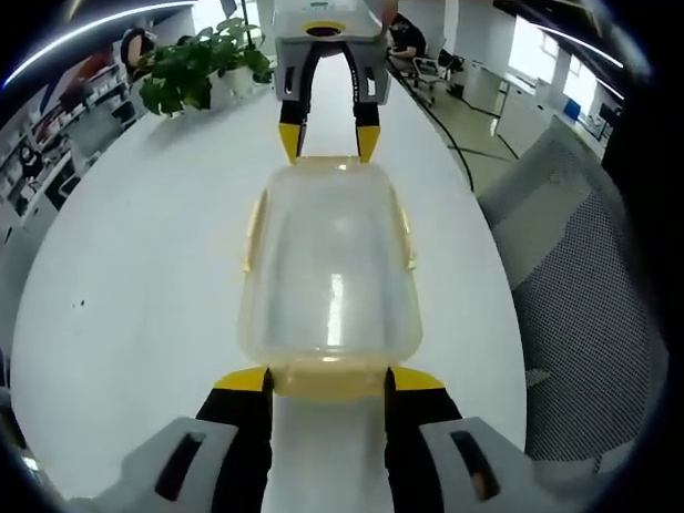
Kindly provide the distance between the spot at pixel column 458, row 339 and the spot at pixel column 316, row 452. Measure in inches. About 6.3 in
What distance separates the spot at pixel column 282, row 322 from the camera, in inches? About 6.7 in
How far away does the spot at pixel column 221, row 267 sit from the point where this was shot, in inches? About 9.1 in
